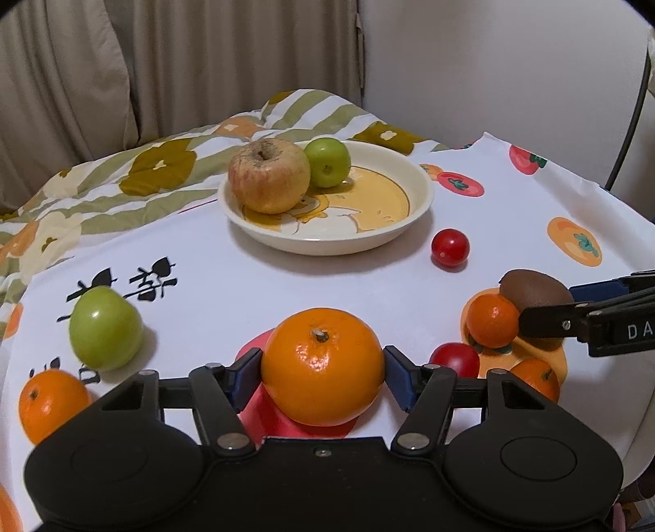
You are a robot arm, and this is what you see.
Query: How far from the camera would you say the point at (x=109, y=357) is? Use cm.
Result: It's 15.3 cm away.
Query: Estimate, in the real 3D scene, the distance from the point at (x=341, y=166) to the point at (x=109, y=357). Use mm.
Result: Roughly 260 mm in a straight line.
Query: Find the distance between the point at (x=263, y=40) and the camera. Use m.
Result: I'd estimate 0.971 m.
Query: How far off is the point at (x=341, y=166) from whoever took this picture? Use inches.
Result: It's 11.3 in away.
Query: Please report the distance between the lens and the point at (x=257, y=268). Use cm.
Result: 23.9 cm.
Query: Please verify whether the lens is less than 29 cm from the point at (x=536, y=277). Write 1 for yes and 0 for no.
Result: 1
